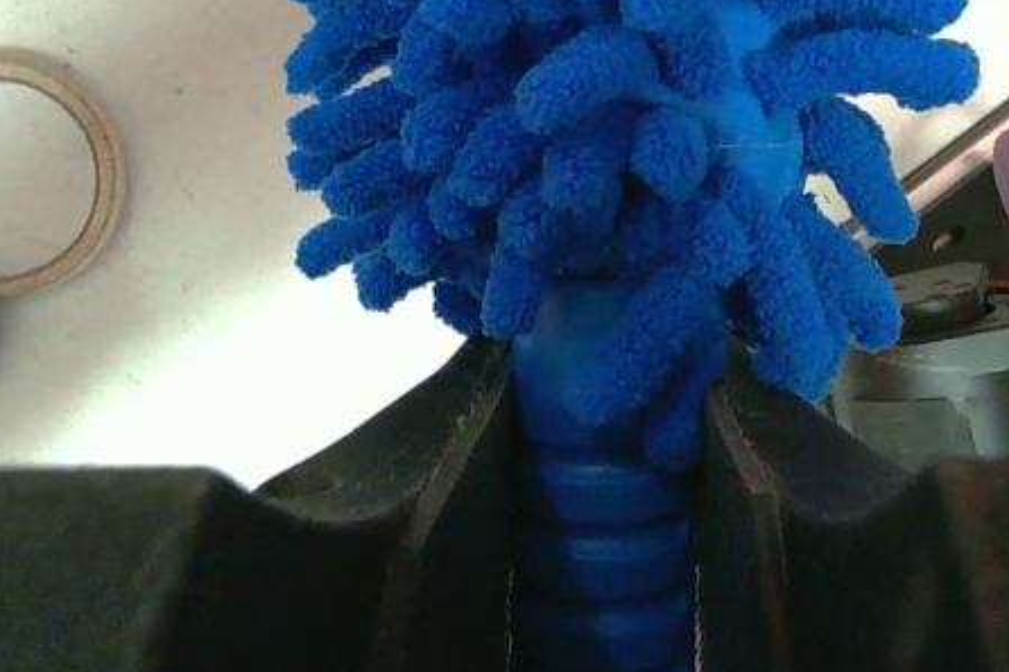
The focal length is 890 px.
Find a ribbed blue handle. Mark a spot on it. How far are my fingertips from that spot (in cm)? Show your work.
Where the fingertips would meet: pixel (603, 316), depth ≈ 14.9 cm
Ribbed blue handle: pixel (605, 521), depth ≈ 10.2 cm
Ahead = object depth − fingertip depth = 10.2 − 14.9 = -4.7 cm
Right of the fingertips ≈ 0.1 cm
Down from the fingertips ≈ 1.8 cm
Distance = √(ahead² + right² + down²) = √((-4.7)² + 0.1² + 1.8²) = 5.0 cm
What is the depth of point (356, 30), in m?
0.114
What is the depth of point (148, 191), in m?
0.356
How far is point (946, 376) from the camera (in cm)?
24.1
